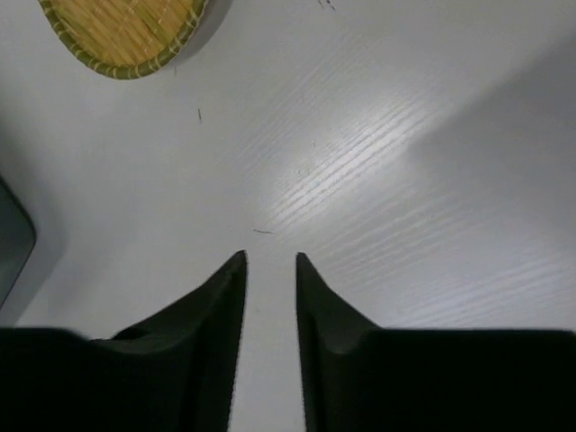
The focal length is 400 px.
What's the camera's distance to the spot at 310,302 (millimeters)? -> 97 millimetres.
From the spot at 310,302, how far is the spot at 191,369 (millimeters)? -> 37 millimetres.
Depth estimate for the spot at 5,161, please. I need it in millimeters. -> 436 millimetres.
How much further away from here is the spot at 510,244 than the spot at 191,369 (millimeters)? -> 149 millimetres.
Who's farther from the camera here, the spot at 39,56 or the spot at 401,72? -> The spot at 39,56.
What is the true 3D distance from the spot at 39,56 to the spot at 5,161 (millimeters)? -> 149 millimetres.
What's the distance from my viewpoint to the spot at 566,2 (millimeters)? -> 173 millimetres.
